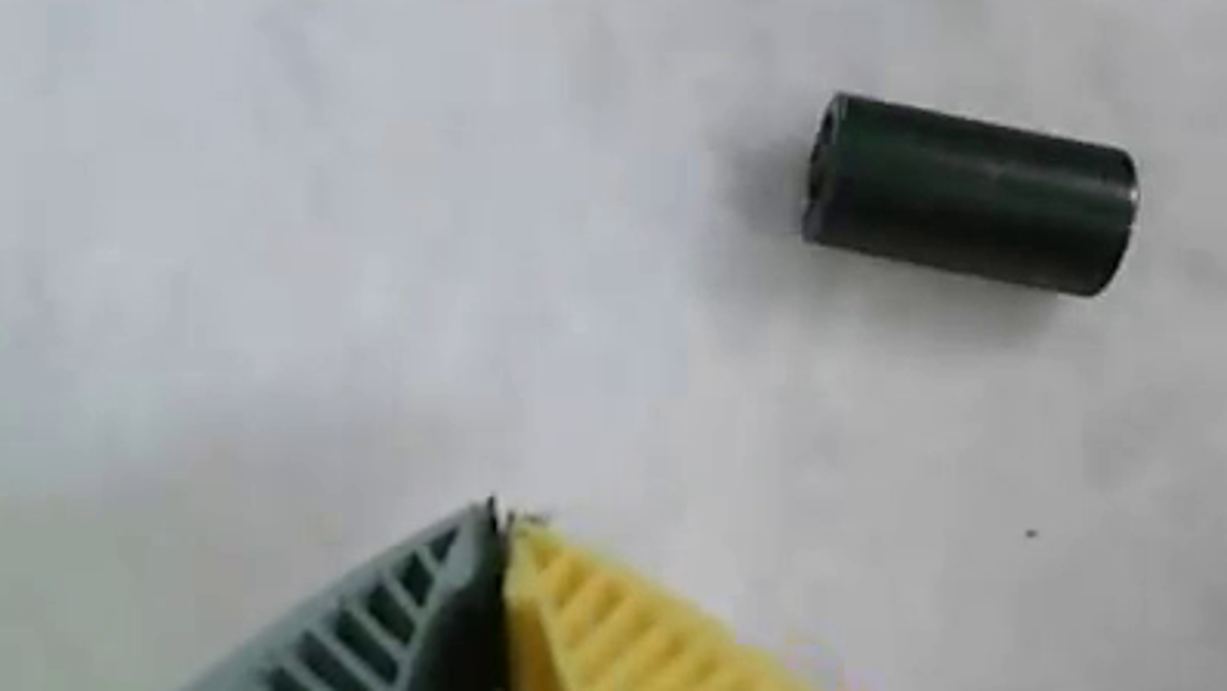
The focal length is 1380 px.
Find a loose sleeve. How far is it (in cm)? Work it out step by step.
Pixel: (966, 192)
Edge pixels: (956, 271), (985, 123)
Size in pixels = √((985 - 956)² + (271 - 123)²) = 151 px
True size ≈ 1.7 cm
Distance = focal length × true size / size in pixels = 1380 × 1.7 / 151 = 15.5 cm
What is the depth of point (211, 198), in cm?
16.0
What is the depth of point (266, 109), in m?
0.164
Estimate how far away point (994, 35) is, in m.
0.173
